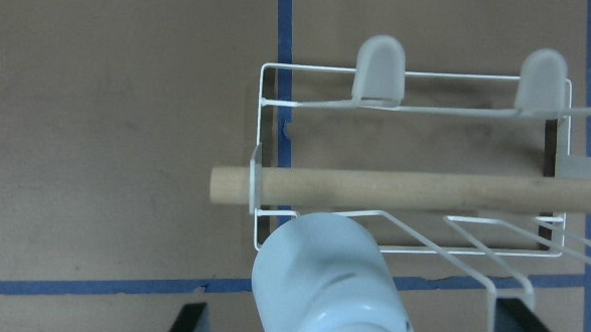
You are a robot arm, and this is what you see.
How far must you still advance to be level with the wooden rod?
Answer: 1.3 centimeters
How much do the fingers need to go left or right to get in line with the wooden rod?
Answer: 1.4 centimeters to the left
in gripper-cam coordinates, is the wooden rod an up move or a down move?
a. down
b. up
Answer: b
